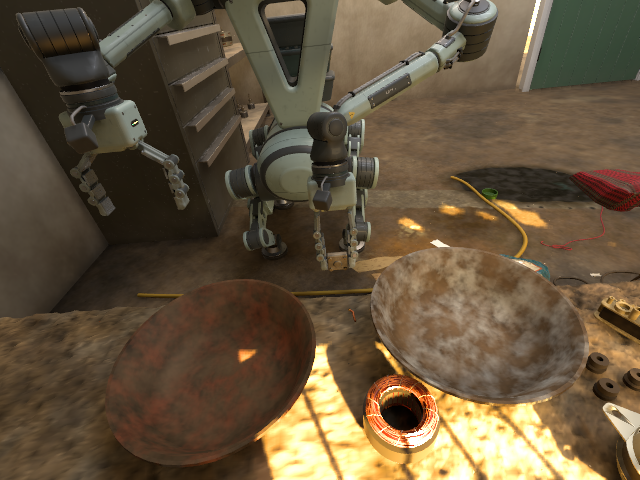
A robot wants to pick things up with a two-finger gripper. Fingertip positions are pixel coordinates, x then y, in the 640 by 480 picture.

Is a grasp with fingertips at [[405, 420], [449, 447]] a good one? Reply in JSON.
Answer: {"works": true}

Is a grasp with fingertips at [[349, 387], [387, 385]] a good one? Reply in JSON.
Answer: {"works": false, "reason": "finger_hits_object"}

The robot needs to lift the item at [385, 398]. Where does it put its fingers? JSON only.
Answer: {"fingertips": [[411, 420], [446, 430]]}

